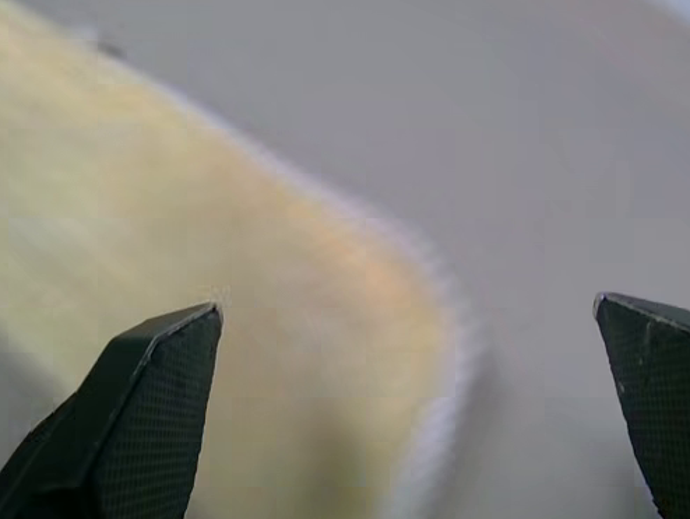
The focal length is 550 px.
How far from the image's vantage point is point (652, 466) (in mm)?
80

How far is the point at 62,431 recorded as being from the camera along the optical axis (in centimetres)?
6.3

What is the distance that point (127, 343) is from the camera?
7.6 cm

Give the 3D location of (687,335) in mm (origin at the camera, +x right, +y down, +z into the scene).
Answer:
(47, 10, 73)

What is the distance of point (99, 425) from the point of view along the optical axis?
0.205 ft

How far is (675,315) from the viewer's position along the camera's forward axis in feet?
0.266

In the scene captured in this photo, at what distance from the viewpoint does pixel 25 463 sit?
0.060m

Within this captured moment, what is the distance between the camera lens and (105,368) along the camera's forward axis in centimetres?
7.1

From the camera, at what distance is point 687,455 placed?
0.236ft

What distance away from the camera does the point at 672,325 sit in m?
0.077
